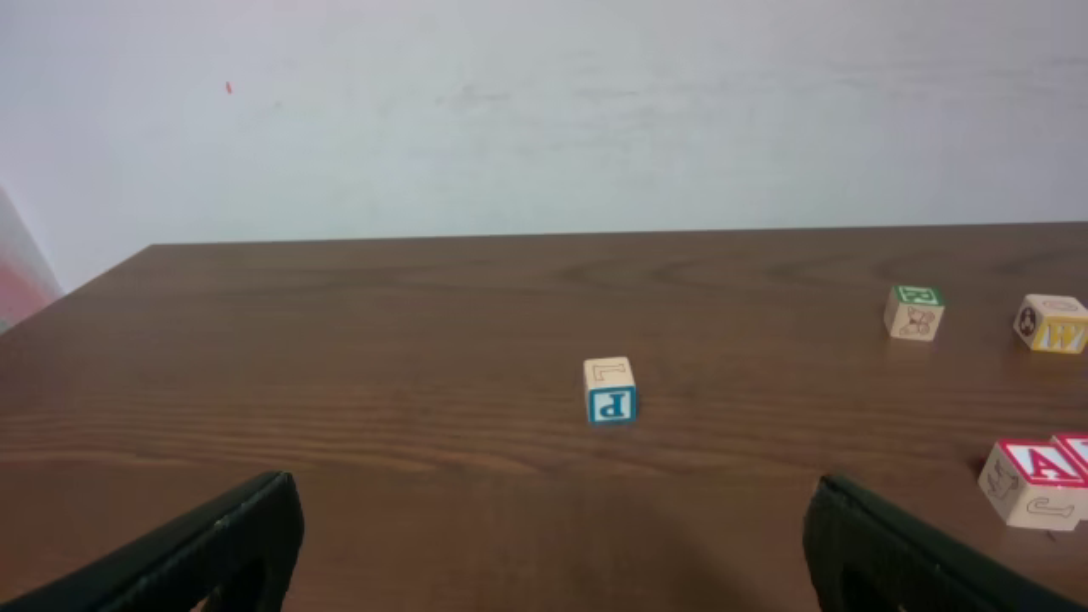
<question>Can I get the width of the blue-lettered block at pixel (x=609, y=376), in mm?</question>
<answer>For the blue-lettered block at pixel (x=609, y=376), the width is 30 millimetres.</answer>
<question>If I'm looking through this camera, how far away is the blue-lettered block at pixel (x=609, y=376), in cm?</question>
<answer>Measured from the camera, the blue-lettered block at pixel (x=609, y=376) is 34.8 centimetres away.</answer>
